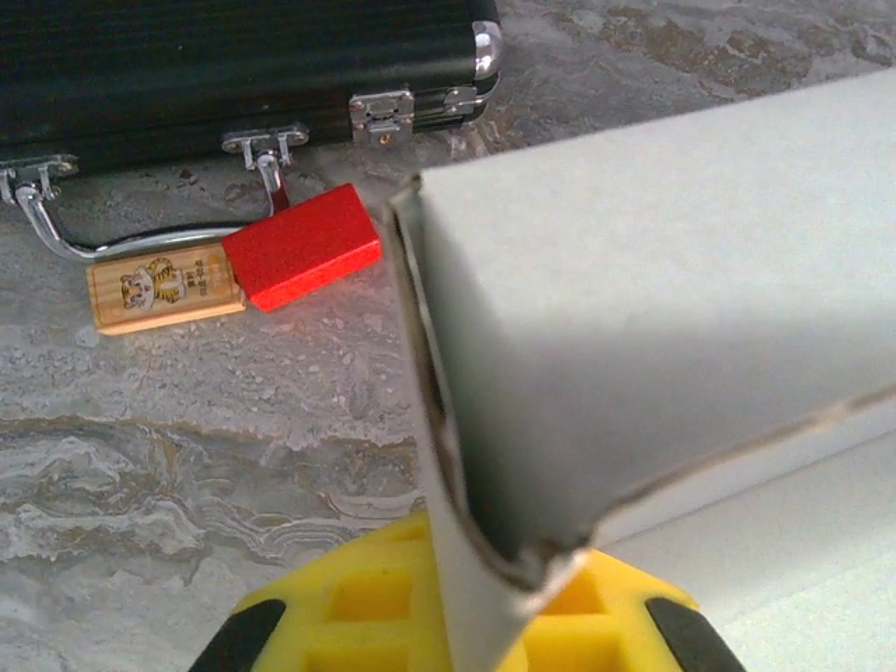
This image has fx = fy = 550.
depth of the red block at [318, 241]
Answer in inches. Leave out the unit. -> 9.0
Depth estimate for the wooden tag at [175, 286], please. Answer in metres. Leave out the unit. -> 0.235
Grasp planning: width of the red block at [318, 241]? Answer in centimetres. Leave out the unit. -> 3.6
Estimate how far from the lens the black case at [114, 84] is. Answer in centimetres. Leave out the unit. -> 19.5
